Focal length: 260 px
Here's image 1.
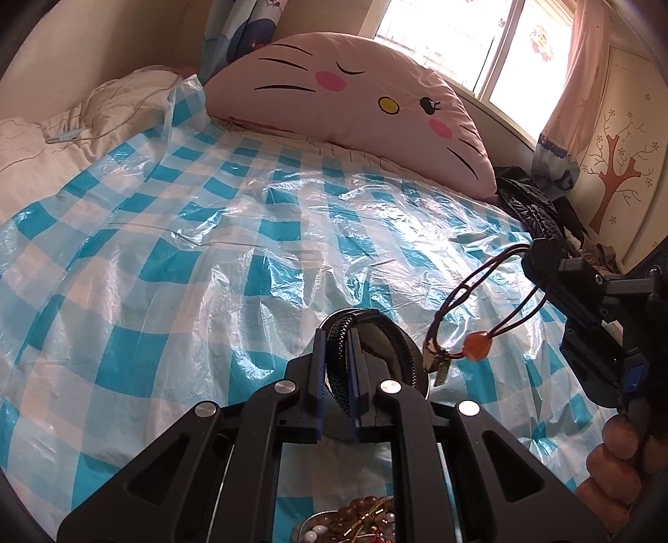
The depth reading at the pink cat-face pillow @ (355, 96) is 65.6 centimeters.
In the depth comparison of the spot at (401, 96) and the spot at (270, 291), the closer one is the spot at (270, 291).
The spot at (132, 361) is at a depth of 14.2 centimeters.
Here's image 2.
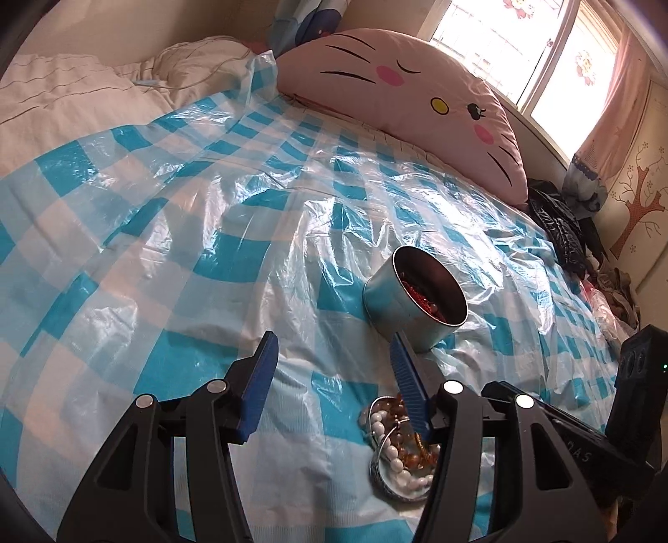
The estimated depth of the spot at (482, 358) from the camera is 24.8 centimeters.
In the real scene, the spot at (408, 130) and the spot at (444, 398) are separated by 89.6 centimeters, point to point.
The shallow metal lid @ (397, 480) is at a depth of 12.1 centimeters.
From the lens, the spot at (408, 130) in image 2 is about 76.1 centimeters away.
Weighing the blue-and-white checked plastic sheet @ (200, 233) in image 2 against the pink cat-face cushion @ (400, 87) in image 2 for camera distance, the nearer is the blue-and-white checked plastic sheet.
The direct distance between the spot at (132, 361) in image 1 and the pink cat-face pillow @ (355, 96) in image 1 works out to 82.4 centimeters.
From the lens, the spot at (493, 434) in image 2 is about 6.1 centimeters away.
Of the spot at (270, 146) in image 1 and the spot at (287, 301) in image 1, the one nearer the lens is the spot at (287, 301) in image 1.
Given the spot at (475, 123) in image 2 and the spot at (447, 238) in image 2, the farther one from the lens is the spot at (475, 123) in image 2.
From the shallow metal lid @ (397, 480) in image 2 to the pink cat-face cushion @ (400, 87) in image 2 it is 94.5 centimeters.
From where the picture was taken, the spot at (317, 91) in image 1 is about 63.2 centimeters away.
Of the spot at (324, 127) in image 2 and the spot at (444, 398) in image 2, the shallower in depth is the spot at (444, 398) in image 2.
